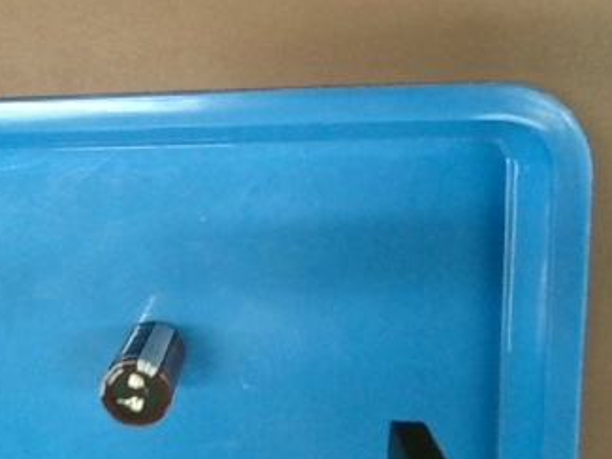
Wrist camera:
To push the capacitor off the farther of the photo's left and right edges, which side of it do I poke, left or right?
left
Is the capacitor closer to the image's right edge than to its left edge?
no
